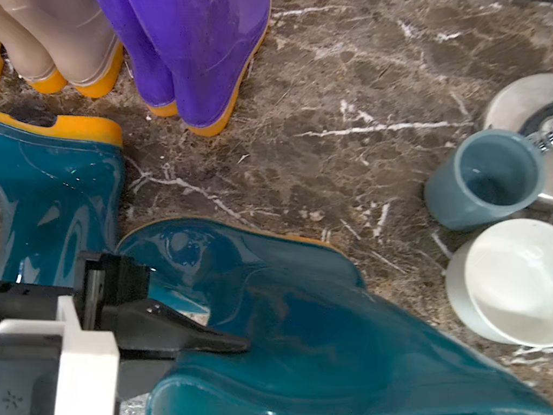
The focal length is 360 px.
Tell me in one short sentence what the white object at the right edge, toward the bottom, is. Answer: It is a white cup or bowl.
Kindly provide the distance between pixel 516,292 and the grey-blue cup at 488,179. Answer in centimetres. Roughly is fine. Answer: 11 cm
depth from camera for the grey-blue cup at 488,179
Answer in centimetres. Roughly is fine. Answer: 42 cm
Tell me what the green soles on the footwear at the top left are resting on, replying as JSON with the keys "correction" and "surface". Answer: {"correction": "The soles are yellow-orange, not green.", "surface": "brown marble-patterned surface with white veins"}
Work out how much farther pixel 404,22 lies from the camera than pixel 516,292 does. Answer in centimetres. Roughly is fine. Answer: 11 cm
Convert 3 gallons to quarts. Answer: 12 quarts
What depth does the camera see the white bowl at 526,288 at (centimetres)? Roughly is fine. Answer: 41 cm
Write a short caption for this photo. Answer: Robot gripper among rubber boots and cups
